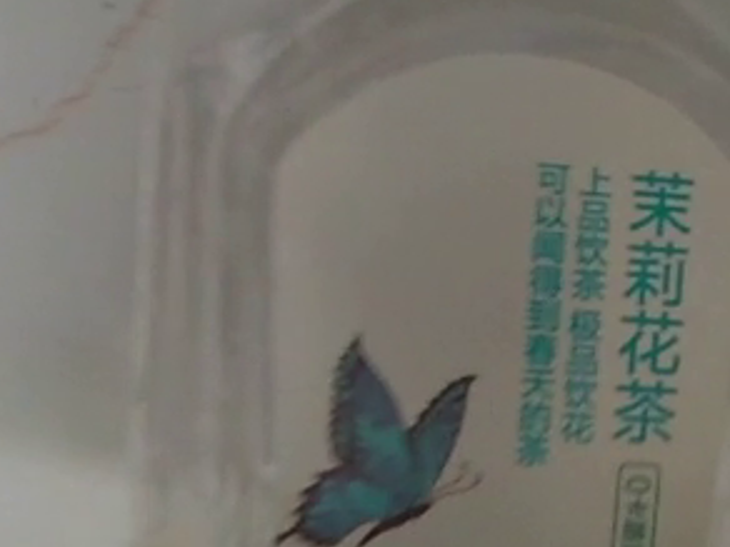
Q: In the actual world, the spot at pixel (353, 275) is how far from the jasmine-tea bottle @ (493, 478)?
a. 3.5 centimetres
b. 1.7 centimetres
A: b.
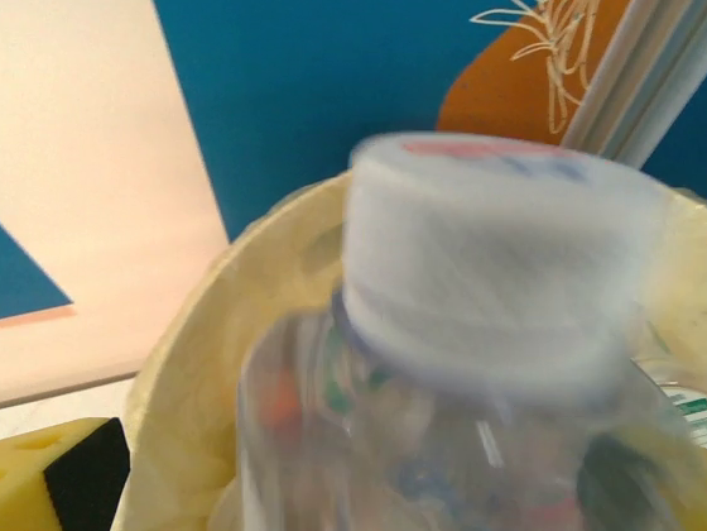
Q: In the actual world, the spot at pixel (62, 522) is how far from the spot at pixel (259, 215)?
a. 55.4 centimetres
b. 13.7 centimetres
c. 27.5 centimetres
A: c.
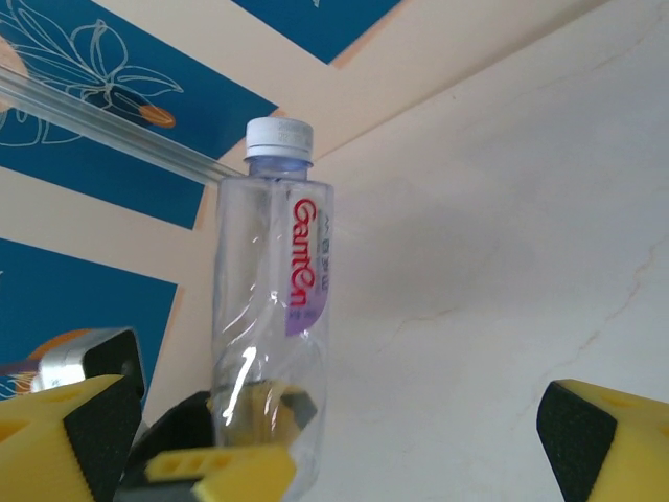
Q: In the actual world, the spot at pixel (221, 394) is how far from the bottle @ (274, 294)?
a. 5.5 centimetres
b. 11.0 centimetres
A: a.
